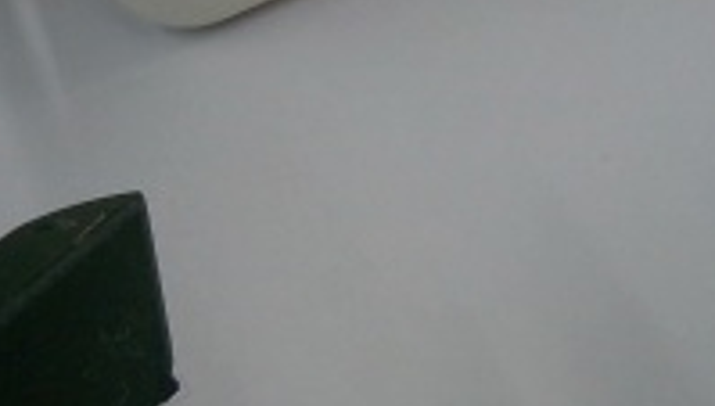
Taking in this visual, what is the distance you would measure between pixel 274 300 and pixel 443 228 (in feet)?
0.189

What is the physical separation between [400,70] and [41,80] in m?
0.141

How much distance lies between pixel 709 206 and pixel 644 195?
2.1 centimetres

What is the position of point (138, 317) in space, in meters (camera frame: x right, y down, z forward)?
(-0.023, 0.012, 0.089)

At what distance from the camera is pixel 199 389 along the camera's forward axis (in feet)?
0.786

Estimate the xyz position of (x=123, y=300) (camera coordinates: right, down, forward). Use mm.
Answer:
(-24, 10, 87)

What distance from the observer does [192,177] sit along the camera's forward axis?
287 mm

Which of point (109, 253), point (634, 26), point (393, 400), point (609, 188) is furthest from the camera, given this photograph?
point (634, 26)

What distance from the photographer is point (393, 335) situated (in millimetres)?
235

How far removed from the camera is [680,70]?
26.8 cm

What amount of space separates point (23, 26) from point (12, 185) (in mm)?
84

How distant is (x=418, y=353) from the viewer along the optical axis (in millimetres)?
230

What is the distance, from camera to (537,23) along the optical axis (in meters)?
0.295

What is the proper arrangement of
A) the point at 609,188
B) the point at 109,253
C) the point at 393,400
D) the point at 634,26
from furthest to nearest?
the point at 634,26 → the point at 609,188 → the point at 393,400 → the point at 109,253

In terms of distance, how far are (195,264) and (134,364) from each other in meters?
0.180

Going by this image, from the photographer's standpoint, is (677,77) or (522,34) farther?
(522,34)

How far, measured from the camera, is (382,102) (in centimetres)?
28.8

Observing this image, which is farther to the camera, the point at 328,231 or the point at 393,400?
the point at 328,231

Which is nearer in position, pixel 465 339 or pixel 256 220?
pixel 465 339

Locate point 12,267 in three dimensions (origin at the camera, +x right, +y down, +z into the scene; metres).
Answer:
(-0.032, 0.006, 0.079)

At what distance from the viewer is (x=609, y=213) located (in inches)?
9.52

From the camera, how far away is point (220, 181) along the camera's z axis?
0.283 metres
